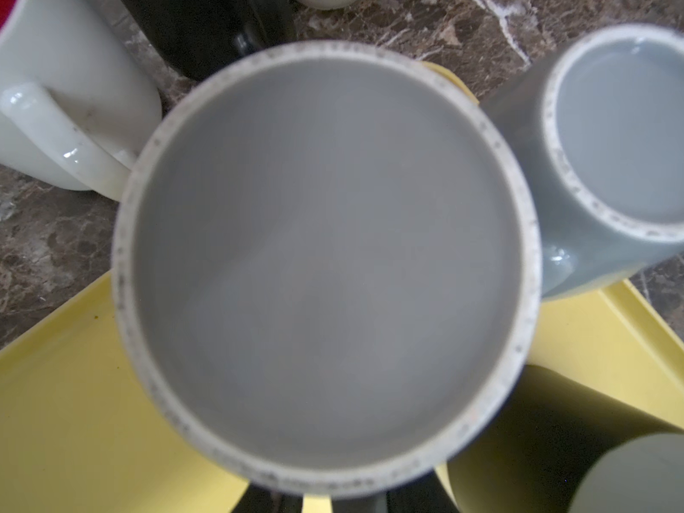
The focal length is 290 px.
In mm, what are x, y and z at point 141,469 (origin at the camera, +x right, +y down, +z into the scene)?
(-102, 101, 146)

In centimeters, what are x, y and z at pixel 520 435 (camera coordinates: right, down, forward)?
(7.1, 6.7, 11.3)

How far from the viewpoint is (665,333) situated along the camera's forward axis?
15.0 cm

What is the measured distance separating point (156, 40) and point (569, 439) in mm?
257

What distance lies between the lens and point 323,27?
19.0 cm

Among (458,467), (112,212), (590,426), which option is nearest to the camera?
(590,426)

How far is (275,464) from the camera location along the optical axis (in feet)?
0.149

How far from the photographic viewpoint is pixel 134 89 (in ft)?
0.483

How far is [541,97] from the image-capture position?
6.8cm

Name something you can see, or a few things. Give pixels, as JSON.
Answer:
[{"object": "upside-down grey mug", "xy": [326, 266]}]

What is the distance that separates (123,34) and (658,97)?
0.268 meters

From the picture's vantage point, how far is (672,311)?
0.167m

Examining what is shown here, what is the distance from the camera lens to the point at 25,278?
16.2 centimetres

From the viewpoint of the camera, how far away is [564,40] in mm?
193

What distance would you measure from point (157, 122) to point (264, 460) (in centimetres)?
18.6

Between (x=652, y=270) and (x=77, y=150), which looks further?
(x=652, y=270)

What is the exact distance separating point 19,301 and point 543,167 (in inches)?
9.82

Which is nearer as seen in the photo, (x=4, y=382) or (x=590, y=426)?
(x=590, y=426)
